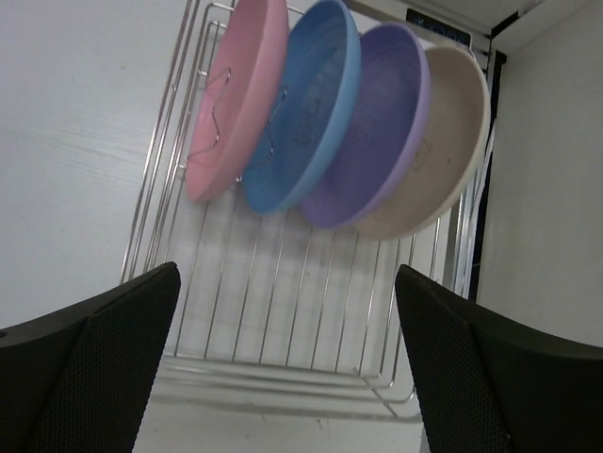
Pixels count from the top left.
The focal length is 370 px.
Horizontal direction for moving the pink plate near 220,156 to the blue plate near 313,109? (left/right)
A. right
B. left
A.

Quick check: is the end effector to the left of the purple round plastic plate near 380,145?
A. No
B. Yes
B.

